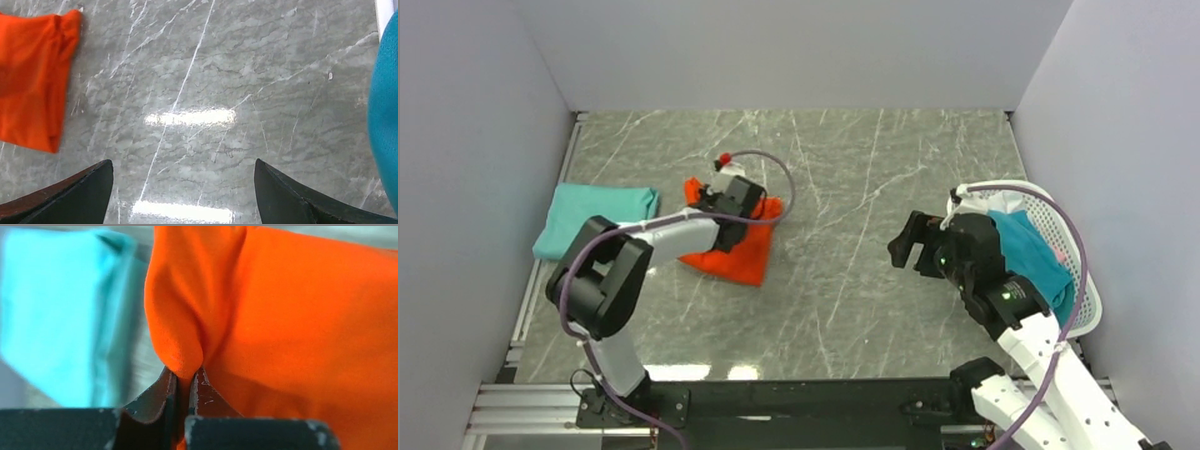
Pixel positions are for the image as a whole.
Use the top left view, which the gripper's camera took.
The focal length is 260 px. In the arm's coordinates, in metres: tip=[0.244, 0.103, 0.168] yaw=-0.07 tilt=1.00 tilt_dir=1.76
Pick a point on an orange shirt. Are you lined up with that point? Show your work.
Orange shirt: pixel (21, 103)
Going straight down, the gripper lands at: (241, 161)
Gap right in the picture ~ -0.320 m
Gap up in the picture ~ 0.085 m
Picture right, in the arm's axes = (cos(yaw), sin(yaw)) = (cos(-0.07), sin(-0.07)) = (0.998, -0.070)
Picture up, in the arm's axes = (-sin(yaw), cos(yaw)) = (0.070, 0.998)
Move = gap right * picture right + gap up * picture up = -0.320 * (0.998, -0.070) + 0.085 * (0.070, 0.998) = (-0.313, 0.107) m
Goal = tip + move = (0.244, 0.103) + (-0.313, 0.107) = (-0.069, 0.210) m
Length of the move = sqrt((-0.313)**2 + 0.107**2) = 0.331 m
Lined up (within 0.02 m)? 0.331 >= 0.02, so no
